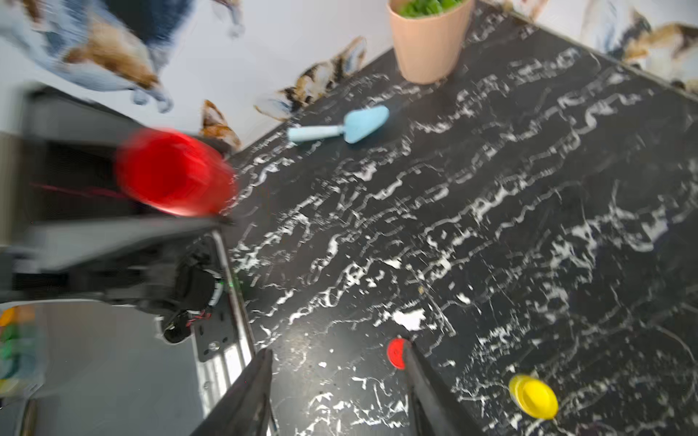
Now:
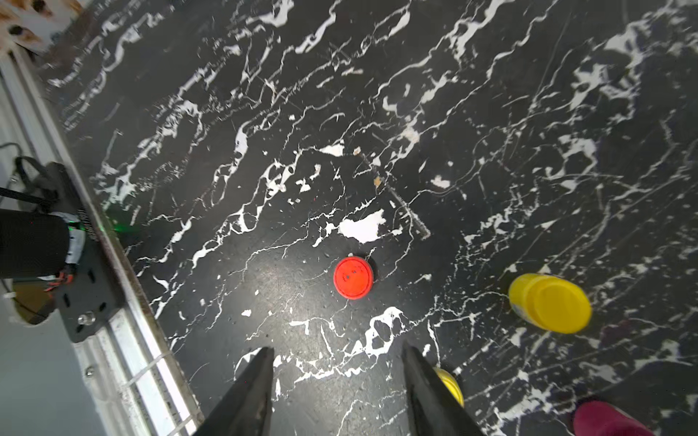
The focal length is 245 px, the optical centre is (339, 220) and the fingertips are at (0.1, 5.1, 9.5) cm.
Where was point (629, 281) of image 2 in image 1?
[595, 395]
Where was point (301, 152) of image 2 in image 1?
[372, 260]
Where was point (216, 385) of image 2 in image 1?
[293, 415]
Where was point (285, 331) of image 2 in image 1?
[349, 383]
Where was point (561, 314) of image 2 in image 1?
[541, 406]
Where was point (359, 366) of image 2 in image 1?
[400, 421]
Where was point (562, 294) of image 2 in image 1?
[542, 392]
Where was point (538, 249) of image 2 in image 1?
[530, 358]
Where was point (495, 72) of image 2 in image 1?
[501, 235]
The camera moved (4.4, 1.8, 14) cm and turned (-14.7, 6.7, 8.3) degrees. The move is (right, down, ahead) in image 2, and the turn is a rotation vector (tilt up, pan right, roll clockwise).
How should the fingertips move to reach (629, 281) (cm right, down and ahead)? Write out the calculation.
Match in image 1: (595, 395)
Lens distortion: small
Without the rotation = (595, 395) rotated by (14.7, -6.7, -8.3) degrees = (532, 274)
Disparity in x = 532 - 629 = -97 px
Pixels from centre = 532 - 339 = 193 px
Depth = (focal length · move right - pixels from centre · move ahead) / disparity = (245 · 4.4 - 193 · 14) / (-97) = (1078 - 2702) / (-97) = -1624 / (-97) = 16.7 cm
Right of the camera ≈ 19.9 cm
Down from the camera ≈ 3.9 cm
From the fingertips = (right, down, depth) - fingertips = (19.9, 3.9, 16.7) - (0.1, 5.1, 9.5) = (19.8, -1.2, 7.2) cm
Is that point where the fingertips would close? no
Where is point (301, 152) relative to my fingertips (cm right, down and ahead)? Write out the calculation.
Match in image 1: (372, 260)
Lens distortion: small
Without the rotation = (372, 260) rotated by (14.7, -6.7, -8.3) degrees = (344, 194)
Disparity in x = 344 - 301 = 43 px
Pixels from centre = 344 - 339 = 5 px
Depth = (focal length · move right - pixels from centre · move ahead) / disparity = (245 · 4.4 - 5 · 14) / 43 = (1078 - 70) / 43 = 1008 / 43 = 23.4 cm
Right of the camera ≈ -3.6 cm
Down from the camera ≈ -6.2 cm
From the fingertips = (right, down, depth) - fingertips = (-3.6, -6.2, 23.4) - (0.1, 5.1, 9.5) = (-3.7, -11.3, 13.9) cm
Is that point where the fingertips would close? no
